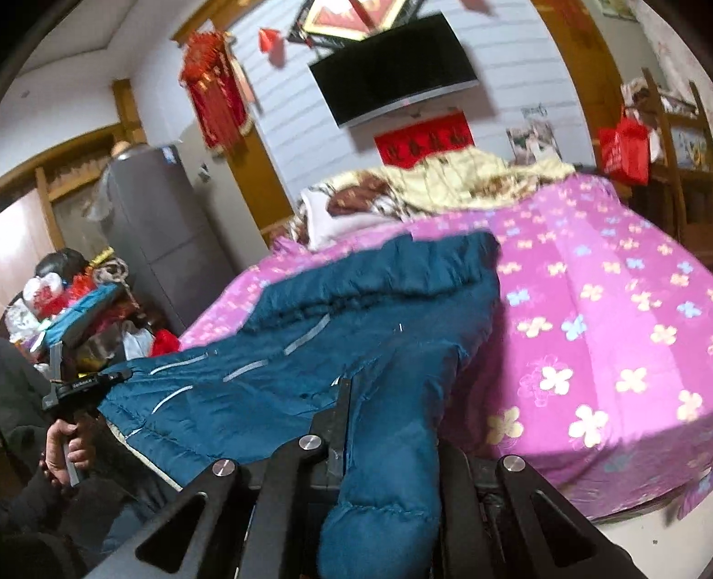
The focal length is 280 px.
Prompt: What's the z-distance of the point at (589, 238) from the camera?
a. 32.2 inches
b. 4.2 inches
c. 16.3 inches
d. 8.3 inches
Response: c

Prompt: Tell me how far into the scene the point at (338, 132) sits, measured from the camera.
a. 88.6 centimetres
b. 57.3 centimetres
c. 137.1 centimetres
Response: c

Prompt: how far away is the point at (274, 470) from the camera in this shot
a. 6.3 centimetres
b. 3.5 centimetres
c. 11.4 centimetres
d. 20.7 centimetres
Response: a

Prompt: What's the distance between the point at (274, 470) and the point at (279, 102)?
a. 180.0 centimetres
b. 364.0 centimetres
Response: a

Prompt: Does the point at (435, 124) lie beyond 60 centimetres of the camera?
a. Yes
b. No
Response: a

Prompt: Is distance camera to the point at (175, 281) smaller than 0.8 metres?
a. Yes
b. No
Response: b

